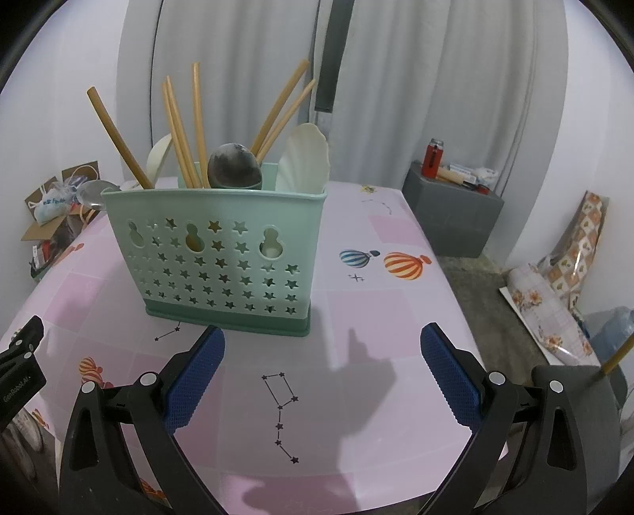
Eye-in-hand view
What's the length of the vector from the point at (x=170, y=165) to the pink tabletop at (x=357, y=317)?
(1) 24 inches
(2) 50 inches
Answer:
2
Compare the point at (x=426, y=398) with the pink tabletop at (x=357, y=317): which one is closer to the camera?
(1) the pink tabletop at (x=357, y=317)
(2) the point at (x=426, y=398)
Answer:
2
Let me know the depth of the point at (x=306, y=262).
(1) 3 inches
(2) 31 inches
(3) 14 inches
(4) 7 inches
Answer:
4
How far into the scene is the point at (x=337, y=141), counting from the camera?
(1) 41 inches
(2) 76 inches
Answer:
1
